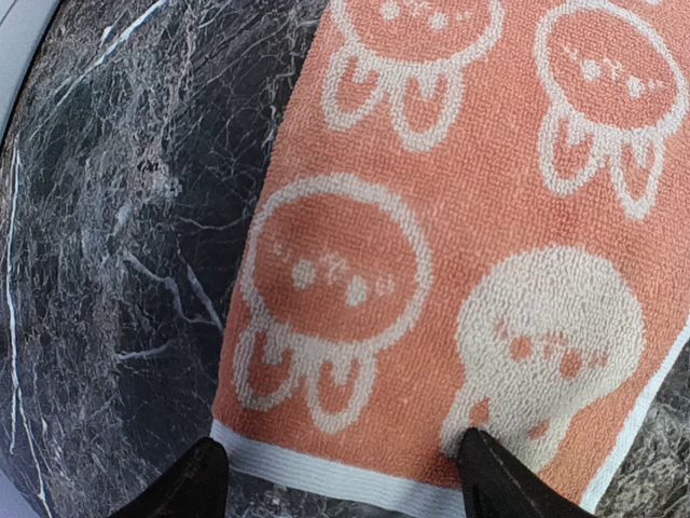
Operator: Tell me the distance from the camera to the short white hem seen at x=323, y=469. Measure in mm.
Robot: 99
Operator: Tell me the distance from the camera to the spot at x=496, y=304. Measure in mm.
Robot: 85
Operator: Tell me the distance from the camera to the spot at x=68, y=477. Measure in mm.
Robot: 156
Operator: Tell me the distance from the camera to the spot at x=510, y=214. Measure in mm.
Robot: 84
